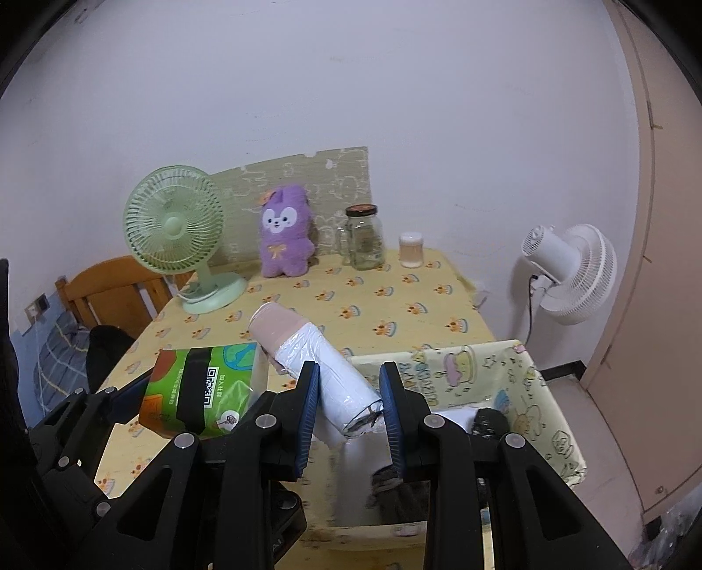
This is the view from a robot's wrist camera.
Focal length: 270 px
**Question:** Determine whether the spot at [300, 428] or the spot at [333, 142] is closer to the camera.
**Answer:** the spot at [300, 428]

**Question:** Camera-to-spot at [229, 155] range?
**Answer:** around 58.4 centimeters

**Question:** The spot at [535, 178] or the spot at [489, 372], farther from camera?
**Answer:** the spot at [535, 178]

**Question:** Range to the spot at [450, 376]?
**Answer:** around 23.7 centimeters

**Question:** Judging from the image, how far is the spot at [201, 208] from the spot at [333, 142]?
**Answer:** around 35.1 centimeters

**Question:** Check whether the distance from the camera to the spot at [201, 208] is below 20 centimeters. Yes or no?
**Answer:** no

